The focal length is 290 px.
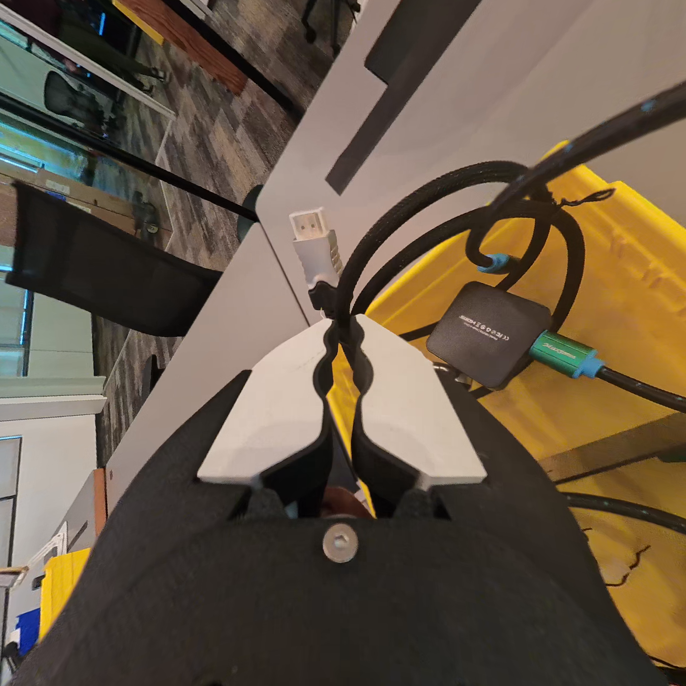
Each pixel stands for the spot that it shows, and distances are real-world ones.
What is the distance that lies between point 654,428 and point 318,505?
21.4cm

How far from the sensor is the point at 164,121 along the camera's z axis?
329.8cm

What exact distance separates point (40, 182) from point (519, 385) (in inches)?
153.31

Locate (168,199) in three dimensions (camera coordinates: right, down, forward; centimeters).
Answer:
(-181.8, -149.4, 299.7)

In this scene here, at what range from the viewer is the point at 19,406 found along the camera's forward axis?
346.5 centimetres

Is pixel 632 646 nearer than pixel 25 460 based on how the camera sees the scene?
Yes

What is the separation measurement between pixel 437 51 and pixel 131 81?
19.335 ft

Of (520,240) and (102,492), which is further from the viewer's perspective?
(102,492)

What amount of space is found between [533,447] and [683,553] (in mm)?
88

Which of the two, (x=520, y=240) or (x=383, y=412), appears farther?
(x=520, y=240)

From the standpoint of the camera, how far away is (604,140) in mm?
69

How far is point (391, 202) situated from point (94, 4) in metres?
6.662

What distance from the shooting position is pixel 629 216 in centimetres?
13.2

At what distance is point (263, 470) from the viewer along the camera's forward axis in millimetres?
64

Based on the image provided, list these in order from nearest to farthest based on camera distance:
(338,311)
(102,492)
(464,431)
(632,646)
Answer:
(632,646), (464,431), (338,311), (102,492)

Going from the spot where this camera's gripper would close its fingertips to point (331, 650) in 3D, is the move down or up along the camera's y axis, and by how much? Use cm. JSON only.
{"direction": "down", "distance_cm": 5.2}

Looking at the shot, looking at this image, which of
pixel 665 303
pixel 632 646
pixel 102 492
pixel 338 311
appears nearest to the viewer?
pixel 632 646

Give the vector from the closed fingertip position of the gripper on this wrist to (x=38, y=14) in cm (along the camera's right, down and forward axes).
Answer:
(-363.8, -390.9, 329.5)

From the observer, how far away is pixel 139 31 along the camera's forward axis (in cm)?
422.8

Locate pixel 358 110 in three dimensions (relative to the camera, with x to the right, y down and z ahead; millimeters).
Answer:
(21, -310, 384)

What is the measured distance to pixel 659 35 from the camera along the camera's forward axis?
7.88 inches

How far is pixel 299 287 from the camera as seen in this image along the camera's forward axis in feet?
1.432

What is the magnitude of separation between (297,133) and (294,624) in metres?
0.579

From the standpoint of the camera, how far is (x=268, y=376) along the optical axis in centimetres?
9.1

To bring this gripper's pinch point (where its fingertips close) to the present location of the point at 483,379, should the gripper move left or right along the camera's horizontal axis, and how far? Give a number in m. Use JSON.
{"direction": "right", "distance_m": 0.073}

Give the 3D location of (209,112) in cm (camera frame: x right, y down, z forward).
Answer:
(-114.2, -197.9, 246.9)

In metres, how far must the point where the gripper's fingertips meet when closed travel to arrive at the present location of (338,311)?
0.013
